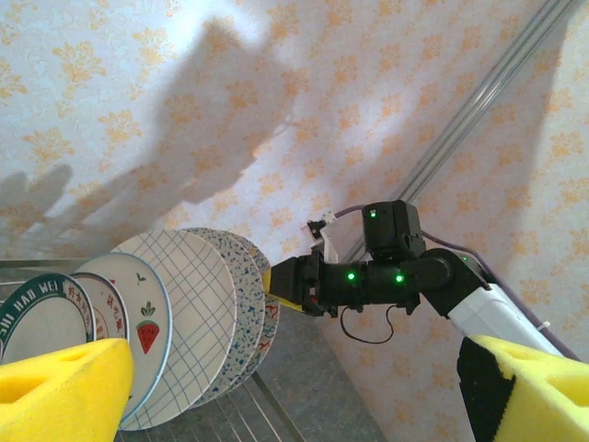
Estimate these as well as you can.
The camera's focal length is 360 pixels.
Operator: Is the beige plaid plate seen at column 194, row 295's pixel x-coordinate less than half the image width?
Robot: yes
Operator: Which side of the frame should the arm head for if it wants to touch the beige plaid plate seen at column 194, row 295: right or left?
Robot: left
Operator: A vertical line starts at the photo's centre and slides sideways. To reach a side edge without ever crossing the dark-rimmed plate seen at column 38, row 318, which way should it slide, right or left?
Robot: right
